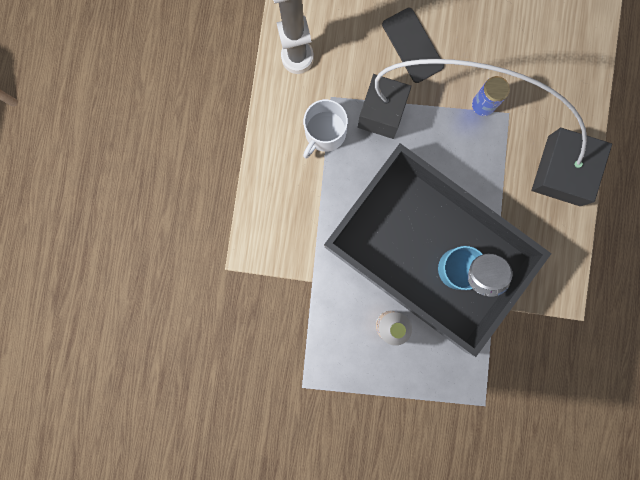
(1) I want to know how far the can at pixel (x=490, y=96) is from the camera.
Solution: About 1.48 metres.
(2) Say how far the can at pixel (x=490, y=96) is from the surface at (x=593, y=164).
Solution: Roughly 0.26 metres.
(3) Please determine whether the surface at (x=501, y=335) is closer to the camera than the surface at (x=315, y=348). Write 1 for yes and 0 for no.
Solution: 0
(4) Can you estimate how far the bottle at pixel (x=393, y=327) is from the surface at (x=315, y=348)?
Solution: Close to 0.24 metres.
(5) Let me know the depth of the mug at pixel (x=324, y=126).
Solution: Somewhere near 1.61 metres.
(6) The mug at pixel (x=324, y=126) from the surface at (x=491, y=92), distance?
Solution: That's roughly 0.37 metres.
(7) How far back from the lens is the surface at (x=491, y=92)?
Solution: Roughly 1.48 metres from the viewpoint.
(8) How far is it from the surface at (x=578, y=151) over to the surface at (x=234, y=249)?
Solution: ~0.76 metres
